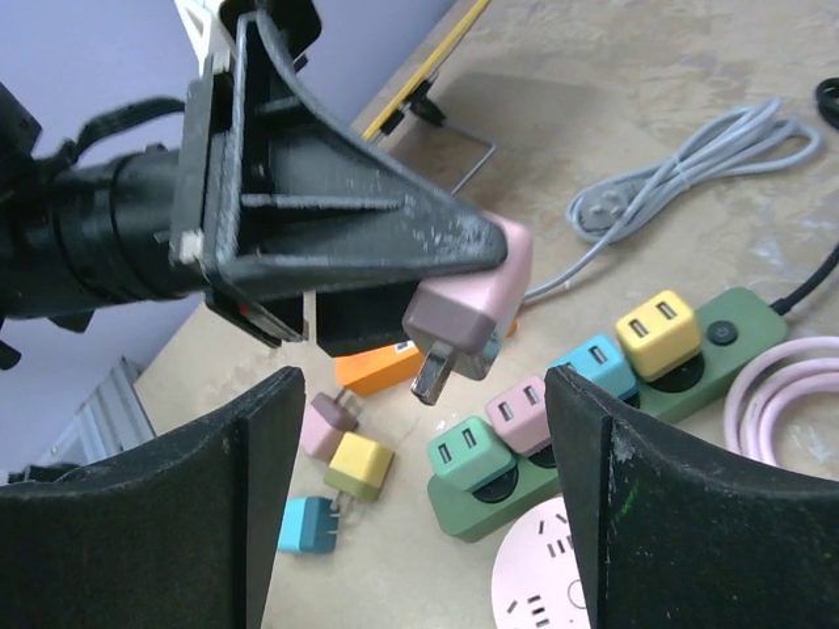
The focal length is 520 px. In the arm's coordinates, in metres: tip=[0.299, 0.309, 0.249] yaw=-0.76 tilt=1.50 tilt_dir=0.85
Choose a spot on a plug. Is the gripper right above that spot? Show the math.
Plug: pixel (471, 296)
Going straight down, the gripper lands at: (438, 388)
Offset right in the picture ≈ 0.018 m
Offset up in the picture ≈ 0.019 m
Picture right, in the arm's axes = (cos(yaw), sin(yaw)) = (cos(-0.76), sin(-0.76)) = (0.725, -0.689)
Picture up, in the arm's axes = (-sin(yaw), cos(yaw)) = (0.689, 0.725)
Move = offset right × picture right + offset up × picture up = 0.018 × (0.725, -0.689) + 0.019 × (0.689, 0.725) = (0.026, 0.001) m
Target = tip + move = (0.299, 0.309) + (0.026, 0.001) = (0.325, 0.310) m
Distance to move = √(0.026² + 0.001²) = 0.026 m
Lined up (within 0.02 m)? 0.026 ≥ 0.02, so no
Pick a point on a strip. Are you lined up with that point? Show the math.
Strip: pixel (760, 315)
Going straight down, the gripper lands at: (438, 388)
Offset right in the picture ≈ 0.121 m
Offset up in the picture ≈ 0.104 m
Picture right, in the arm's axes = (cos(yaw), sin(yaw)) = (cos(-0.76), sin(-0.76)) = (0.725, -0.689)
Picture up, in the arm's axes = (-sin(yaw), cos(yaw)) = (0.689, 0.725)
Move = offset right × picture right + offset up × picture up = 0.121 × (0.725, -0.689) + 0.104 × (0.689, 0.725) = (0.159, -0.008) m
Target = tip + move = (0.299, 0.309) + (0.159, -0.008) = (0.458, 0.301) m
Distance to move = √(0.159² + (-0.008)²) = 0.159 m
Lined up (within 0.02 m)? 0.159 ≥ 0.02, so no
